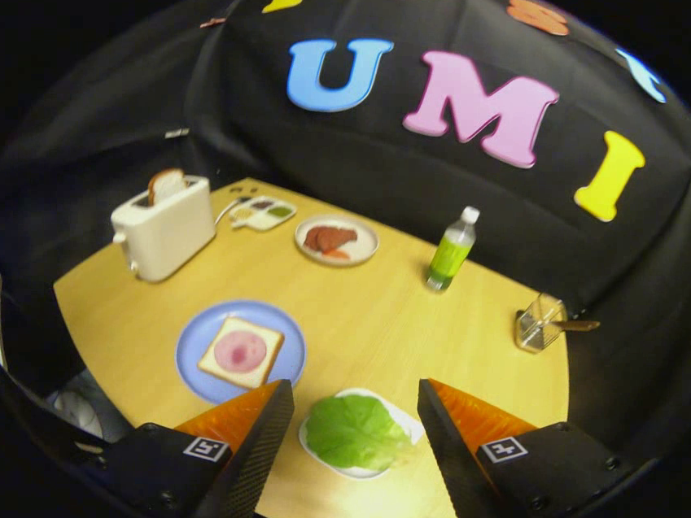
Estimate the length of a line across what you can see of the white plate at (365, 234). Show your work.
True span ~ 20.3 cm
Edge pixels: (295, 241), (378, 241)
Span in pixels = 378 - 295 = 83 px
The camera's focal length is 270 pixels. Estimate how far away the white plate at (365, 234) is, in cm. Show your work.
Distance = focal length * true span / span in pixels = 270 * 20.3 / 83 = 66.0 cm
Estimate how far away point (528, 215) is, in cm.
62.2
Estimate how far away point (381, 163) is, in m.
0.702
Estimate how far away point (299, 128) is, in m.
0.720
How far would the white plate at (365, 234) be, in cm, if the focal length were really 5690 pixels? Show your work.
Distance = focal length * true span / span in pixels = 5690 * 20.3 / 83 = 1391.7 cm
